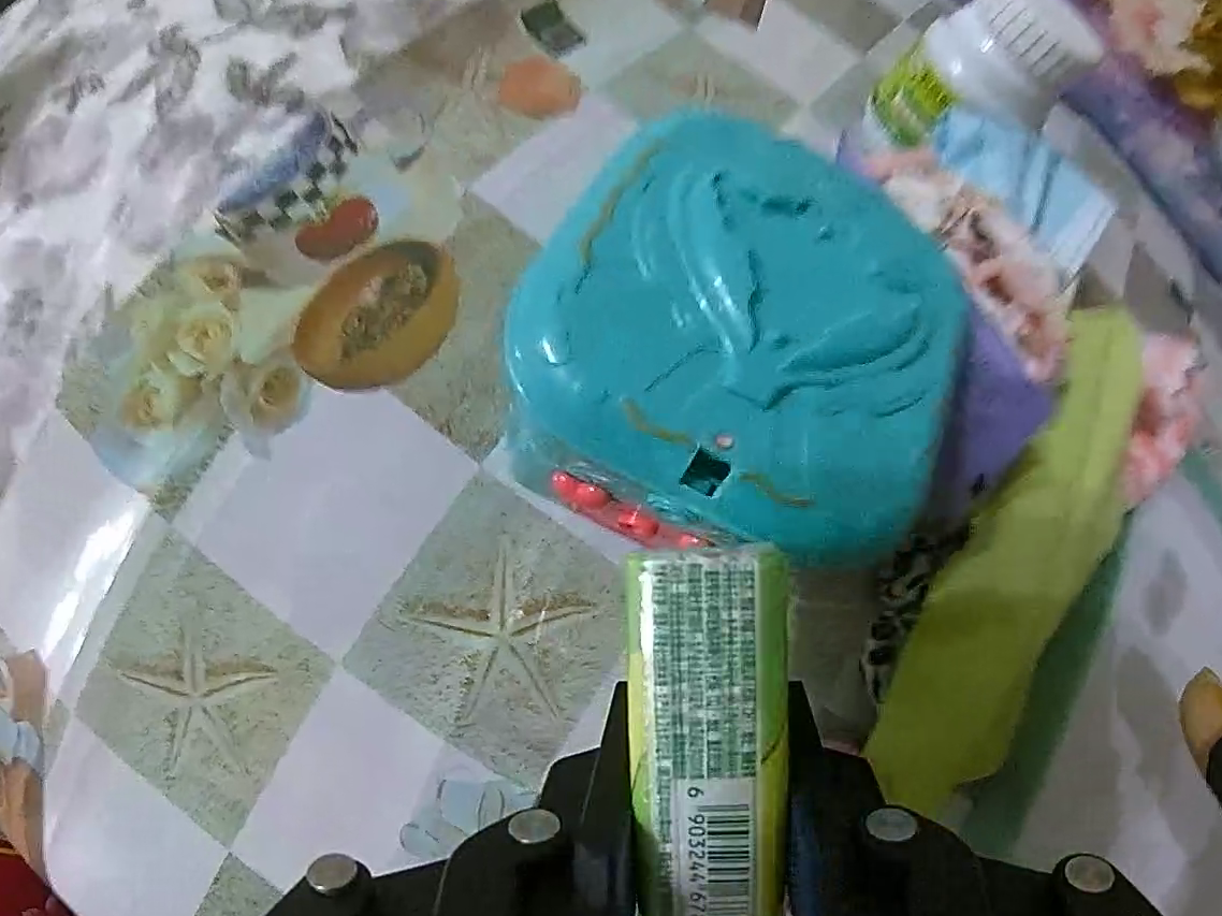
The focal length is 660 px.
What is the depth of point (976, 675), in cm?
16.5
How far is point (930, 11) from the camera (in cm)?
28.7
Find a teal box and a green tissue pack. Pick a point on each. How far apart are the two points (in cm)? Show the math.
Teal box: pixel (738, 354), depth: about 10.3 cm
Green tissue pack: pixel (713, 741), depth: about 8.7 cm
Gap in the image plane: about 5.7 cm
Depth gap = 10.3 - 8.7 = 1.6 cm
Total distance = sqrt(gap in the image plane^2 + depth gap^2) = sqrt(5.7^2 + 1.6^2) = 5.9 cm
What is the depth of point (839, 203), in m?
0.117
